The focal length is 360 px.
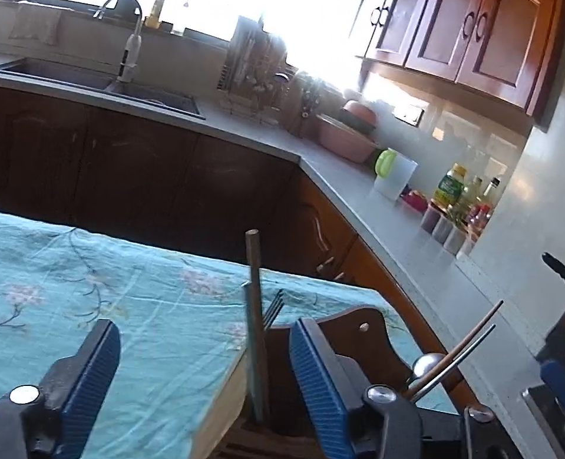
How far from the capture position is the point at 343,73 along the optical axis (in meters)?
1.891

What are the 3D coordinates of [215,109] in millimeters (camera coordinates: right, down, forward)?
(-253, -480, 1386)

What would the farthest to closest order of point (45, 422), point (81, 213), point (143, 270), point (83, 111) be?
point (81, 213) > point (83, 111) > point (143, 270) > point (45, 422)

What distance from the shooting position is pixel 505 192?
0.853 meters

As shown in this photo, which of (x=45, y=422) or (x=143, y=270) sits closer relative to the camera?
(x=45, y=422)

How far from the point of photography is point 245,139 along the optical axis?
1170 mm

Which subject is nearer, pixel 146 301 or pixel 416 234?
pixel 146 301

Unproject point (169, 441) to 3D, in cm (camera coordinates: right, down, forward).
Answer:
(-8.9, 18.7, 26.8)

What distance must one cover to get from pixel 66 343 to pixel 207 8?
170.9 cm

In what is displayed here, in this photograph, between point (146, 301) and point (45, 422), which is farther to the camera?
point (146, 301)

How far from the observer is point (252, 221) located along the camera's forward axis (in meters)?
1.321

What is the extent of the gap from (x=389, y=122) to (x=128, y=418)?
1726 mm

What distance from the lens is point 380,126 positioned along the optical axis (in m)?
1.760

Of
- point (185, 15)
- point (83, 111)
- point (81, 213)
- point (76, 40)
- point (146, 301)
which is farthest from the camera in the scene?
point (185, 15)

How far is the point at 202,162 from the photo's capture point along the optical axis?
1.162m

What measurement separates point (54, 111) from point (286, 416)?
1.104m

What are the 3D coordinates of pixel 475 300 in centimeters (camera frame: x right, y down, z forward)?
(46.9, 16.3, 77.1)

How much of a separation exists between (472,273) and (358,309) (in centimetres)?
81.1

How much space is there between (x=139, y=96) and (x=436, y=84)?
42.85 inches

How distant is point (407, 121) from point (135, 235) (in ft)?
4.233

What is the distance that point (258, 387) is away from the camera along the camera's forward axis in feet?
0.609

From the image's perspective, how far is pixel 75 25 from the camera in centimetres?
120.3

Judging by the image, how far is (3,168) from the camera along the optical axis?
36.80 inches
